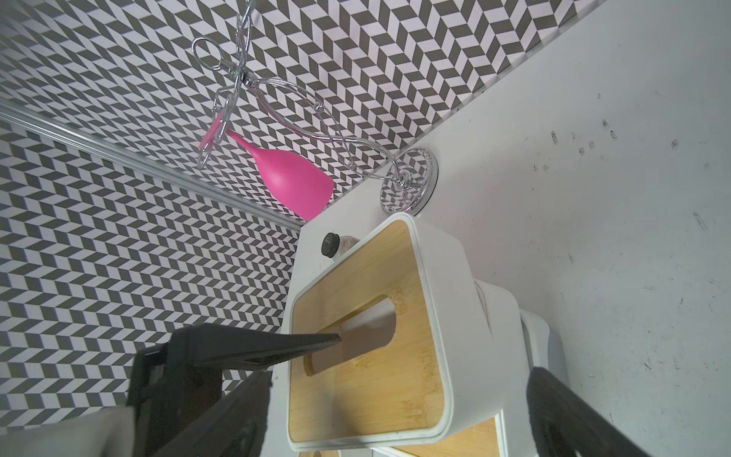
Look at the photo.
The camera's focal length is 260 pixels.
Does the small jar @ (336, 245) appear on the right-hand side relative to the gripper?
no
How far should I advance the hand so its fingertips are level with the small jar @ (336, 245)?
Only counting the approach direction, the small jar @ (336, 245) is forward of the fingertip plane by 36.1 cm.
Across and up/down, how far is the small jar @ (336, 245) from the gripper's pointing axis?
The in-plane displacement from the gripper axis to the small jar @ (336, 245) amounts to 8.8 cm left and 14.1 cm down.
